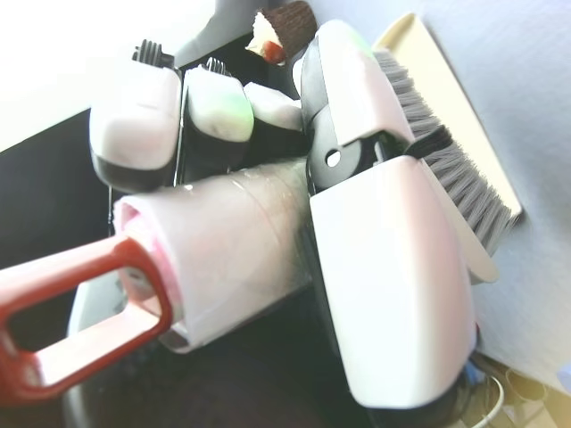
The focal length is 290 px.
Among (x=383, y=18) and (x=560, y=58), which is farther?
(x=383, y=18)

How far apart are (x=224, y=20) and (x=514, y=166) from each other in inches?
17.87

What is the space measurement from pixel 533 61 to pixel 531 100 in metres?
0.024

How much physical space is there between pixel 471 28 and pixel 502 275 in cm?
23.6

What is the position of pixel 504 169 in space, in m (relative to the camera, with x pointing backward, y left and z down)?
(-0.220, -0.174, -0.048)

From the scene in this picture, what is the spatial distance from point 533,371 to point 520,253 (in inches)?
7.18

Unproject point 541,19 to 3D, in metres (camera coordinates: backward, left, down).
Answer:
(-0.146, -0.142, -0.118)

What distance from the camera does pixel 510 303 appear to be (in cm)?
30.0

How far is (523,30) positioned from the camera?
0.158 m

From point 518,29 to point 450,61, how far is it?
0.056 m

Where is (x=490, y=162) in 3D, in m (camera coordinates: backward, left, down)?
(-0.223, -0.164, -0.054)

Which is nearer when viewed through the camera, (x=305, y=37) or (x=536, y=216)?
(x=536, y=216)

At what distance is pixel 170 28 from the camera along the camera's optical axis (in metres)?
0.410

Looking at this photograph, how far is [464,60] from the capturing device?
202 mm

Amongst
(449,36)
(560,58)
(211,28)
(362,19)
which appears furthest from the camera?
(211,28)

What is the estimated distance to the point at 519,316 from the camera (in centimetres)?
29.7

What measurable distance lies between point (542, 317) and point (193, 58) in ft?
1.974

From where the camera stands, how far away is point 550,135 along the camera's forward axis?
0.574 feet

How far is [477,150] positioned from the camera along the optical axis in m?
0.227

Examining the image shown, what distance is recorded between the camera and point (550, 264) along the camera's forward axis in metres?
0.227

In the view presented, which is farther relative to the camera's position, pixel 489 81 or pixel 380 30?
pixel 380 30

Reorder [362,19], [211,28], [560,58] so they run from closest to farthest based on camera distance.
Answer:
[560,58]
[362,19]
[211,28]

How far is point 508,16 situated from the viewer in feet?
0.526
